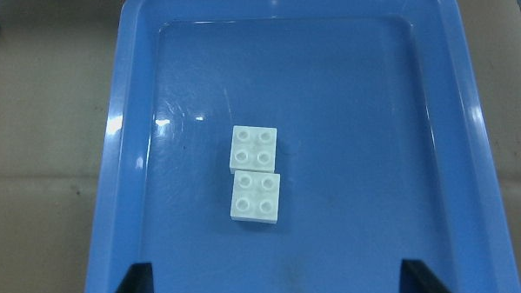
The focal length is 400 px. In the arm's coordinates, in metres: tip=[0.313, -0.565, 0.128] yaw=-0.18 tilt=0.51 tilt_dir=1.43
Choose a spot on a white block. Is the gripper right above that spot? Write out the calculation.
White block: pixel (255, 201)
Where the gripper would land: (267, 280)
Gap right in the image ≈ -0.007 m
Gap up in the image ≈ 0.051 m
Image right, in the arm's axes = (cos(yaw), sin(yaw)) = (cos(-0.18), sin(-0.18)) = (0.984, -0.179)
Image up, in the arm's axes = (-sin(yaw), cos(yaw)) = (0.179, 0.984)
Move = gap right * image right + gap up * image up = -0.007 * (0.984, -0.179) + 0.051 * (0.179, 0.984) = (0.002, 0.051) m
Target = tip + move = (0.313, -0.565) + (0.002, 0.051) = (0.315, -0.514) m
Distance to move = sqrt(0.002^2 + 0.051^2) = 0.051 m
Lined up (within 0.02 m)? 0.051 >= 0.02, so no
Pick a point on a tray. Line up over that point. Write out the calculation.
Tray: pixel (350, 62)
Where the gripper would land: (267, 280)
Gap right in the image ≈ 0.073 m
Gap up in the image ≈ 0.166 m
Image right, in the arm's axes = (cos(yaw), sin(yaw)) = (cos(-0.18), sin(-0.18)) = (0.984, -0.179)
Image up, in the arm's axes = (-sin(yaw), cos(yaw)) = (0.179, 0.984)
Move = gap right * image right + gap up * image up = 0.073 * (0.984, -0.179) + 0.166 * (0.179, 0.984) = (0.102, 0.150) m
Target = tip + move = (0.313, -0.565) + (0.102, 0.150) = (0.415, -0.415) m
Distance to move = sqrt(0.102^2 + 0.150^2) = 0.181 m
Already lined up (within 0.02 m)? 0.181 >= 0.02, so no
